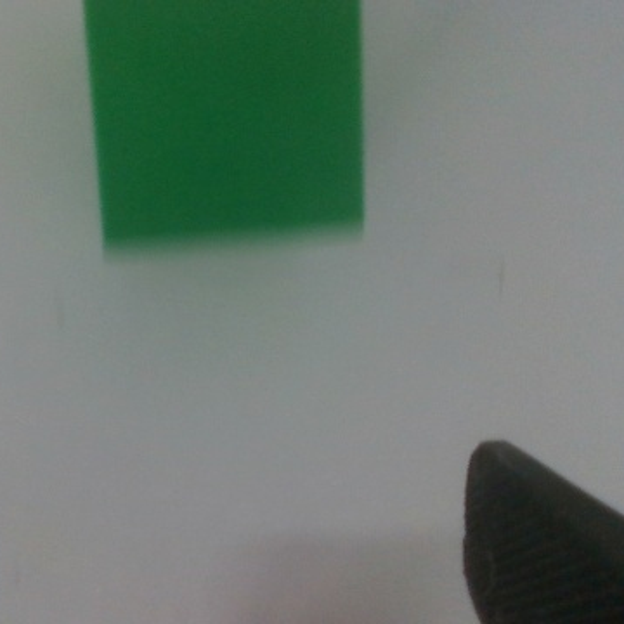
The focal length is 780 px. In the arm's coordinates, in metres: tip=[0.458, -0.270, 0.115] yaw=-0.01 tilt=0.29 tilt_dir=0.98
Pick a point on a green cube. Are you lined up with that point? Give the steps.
Green cube: at (222, 75)
Where the gripper would land: (174, 398)
Error right in the picture ~ 0.007 m
Error up in the picture ~ 0.073 m
Picture right, in the arm's axes = (cos(yaw), sin(yaw)) = (cos(-0.01), sin(-0.01)) = (1.000, -0.010)
Picture up, in the arm's axes = (-sin(yaw), cos(yaw)) = (0.010, 1.000)
Move = error right * picture right + error up * picture up = 0.007 * (1.000, -0.010) + 0.073 * (0.010, 1.000) = (0.008, 0.073) m
Goal = tip + move = (0.458, -0.270) + (0.008, 0.073) = (0.466, -0.197) m
Distance to move = sqrt(0.008**2 + 0.073**2) = 0.073 m
Lined up (within 0.02 m)? 0.073 >= 0.02, so no
